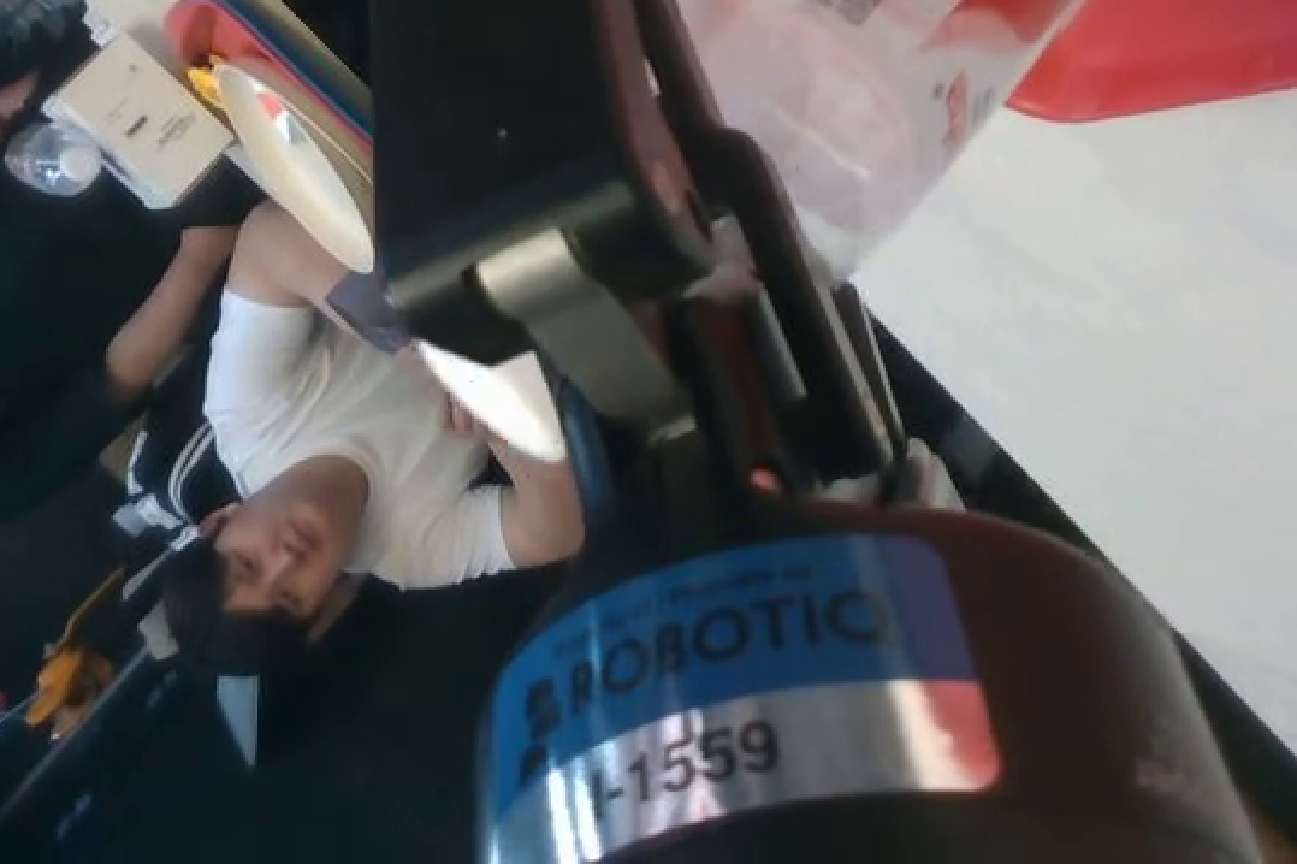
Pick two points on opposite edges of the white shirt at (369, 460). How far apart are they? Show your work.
Real size ≈ 43.8 cm
Opposite edges: (208, 376), (500, 528)
Size in pixels = √((500 − 208)² + (528 − 376)²) = 329 px
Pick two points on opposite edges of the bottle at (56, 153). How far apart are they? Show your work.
Real size ≈ 6.6 cm
Opposite edges: (39, 188), (69, 128)
Size in pixels = √((69 − 39)² + (188 − 128)²) = 67 px
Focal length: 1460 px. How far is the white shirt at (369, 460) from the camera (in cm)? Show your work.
Depth = focal length × real size / size in pixels = 1460 × 43.8 / 329 = 194.4 cm
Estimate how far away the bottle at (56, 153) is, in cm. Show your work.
Depth = focal length × real size / size in pixels = 1460 × 6.6 / 67 = 143.8 cm
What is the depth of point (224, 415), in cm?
194.7
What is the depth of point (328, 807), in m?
3.334
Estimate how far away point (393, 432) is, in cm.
197.5
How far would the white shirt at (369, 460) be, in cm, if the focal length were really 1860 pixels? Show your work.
Depth = focal length × real size / size in pixels = 1860 × 43.8 / 329 = 247.6 cm
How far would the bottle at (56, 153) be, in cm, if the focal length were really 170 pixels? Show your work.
Depth = focal length × real size / size in pixels = 170 × 6.6 / 67 = 16.7 cm
